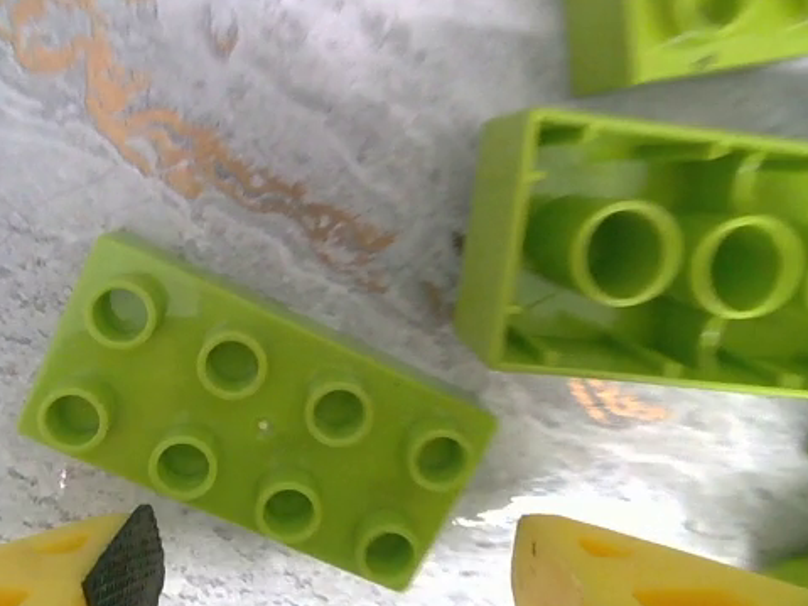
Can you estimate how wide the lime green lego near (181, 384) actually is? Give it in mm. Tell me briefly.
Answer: Just about 31mm.
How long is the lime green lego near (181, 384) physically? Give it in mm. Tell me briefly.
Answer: around 61mm
